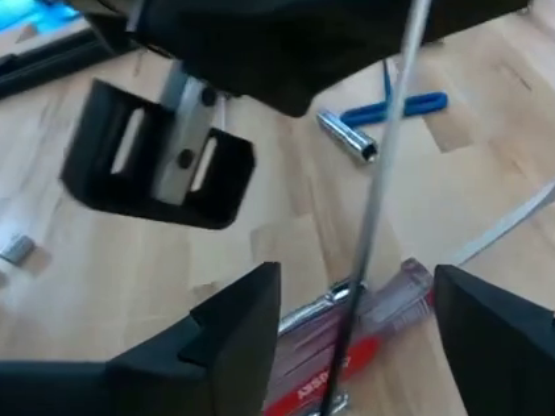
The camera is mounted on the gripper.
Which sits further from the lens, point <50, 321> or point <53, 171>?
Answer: Point <53, 171>.
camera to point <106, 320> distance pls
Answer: 281mm.
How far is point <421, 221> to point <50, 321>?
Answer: 250mm.
